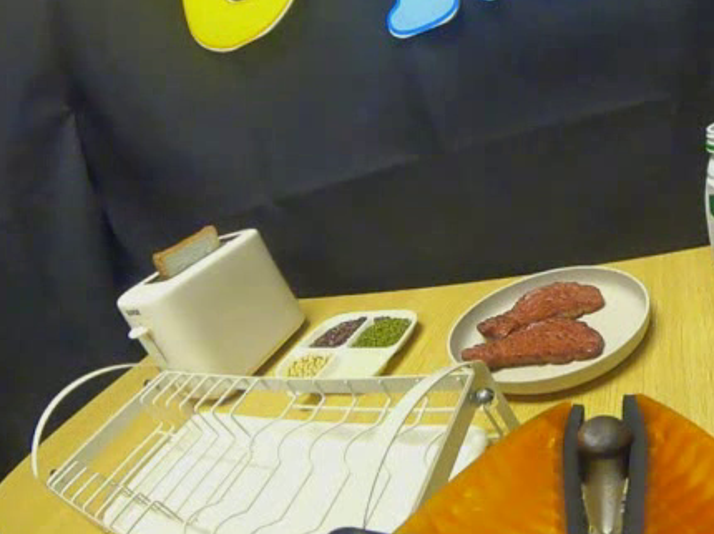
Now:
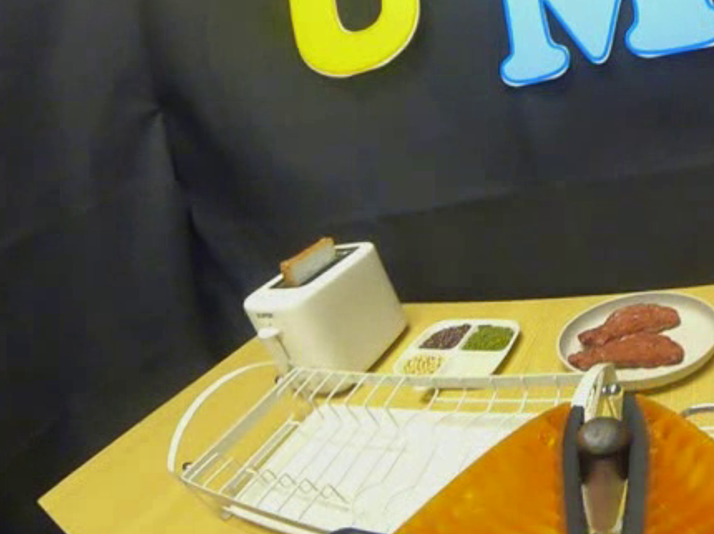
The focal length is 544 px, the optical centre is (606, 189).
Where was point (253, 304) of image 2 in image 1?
[124, 301]
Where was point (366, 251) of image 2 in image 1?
[247, 238]
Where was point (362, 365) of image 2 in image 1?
[245, 368]
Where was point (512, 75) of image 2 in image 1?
[399, 25]
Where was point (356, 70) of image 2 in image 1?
[242, 41]
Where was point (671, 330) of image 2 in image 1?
[591, 314]
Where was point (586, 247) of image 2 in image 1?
[496, 221]
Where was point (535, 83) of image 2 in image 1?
[424, 32]
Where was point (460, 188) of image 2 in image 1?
[353, 161]
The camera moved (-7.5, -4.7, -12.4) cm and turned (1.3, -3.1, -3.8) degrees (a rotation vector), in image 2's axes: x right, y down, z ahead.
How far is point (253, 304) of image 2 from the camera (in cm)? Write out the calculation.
Match in image 1: (124, 301)
Lens distortion: too large to triangulate
Depth ≈ 56.1 cm
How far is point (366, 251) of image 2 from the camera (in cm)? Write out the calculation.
Match in image 1: (247, 238)
Lens distortion: too large to triangulate
Depth ≈ 71.5 cm
